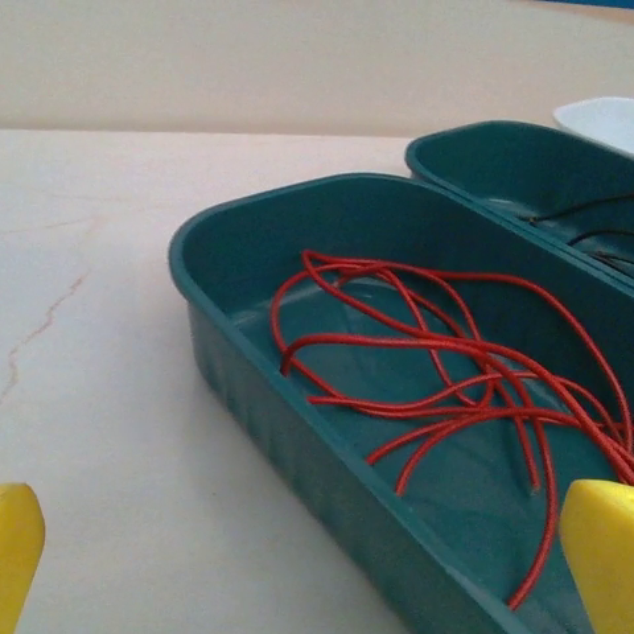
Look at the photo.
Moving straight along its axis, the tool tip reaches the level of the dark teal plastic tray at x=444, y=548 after 20 mm.
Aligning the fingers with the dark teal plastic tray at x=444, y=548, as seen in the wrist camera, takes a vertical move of 33 mm down.
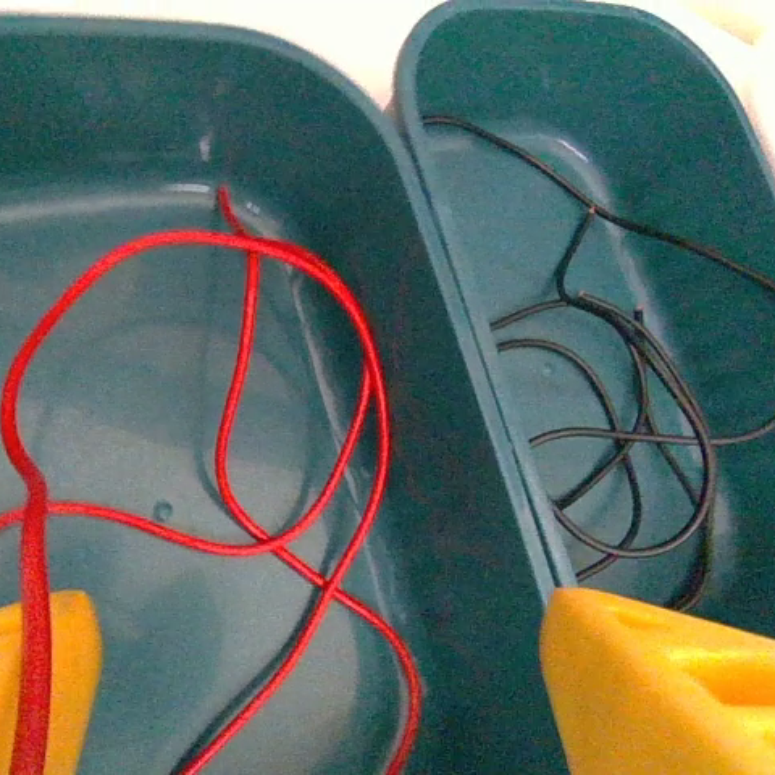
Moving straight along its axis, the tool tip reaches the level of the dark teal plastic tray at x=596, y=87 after 228 mm.
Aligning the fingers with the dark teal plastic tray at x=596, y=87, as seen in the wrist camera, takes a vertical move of 71 mm up.
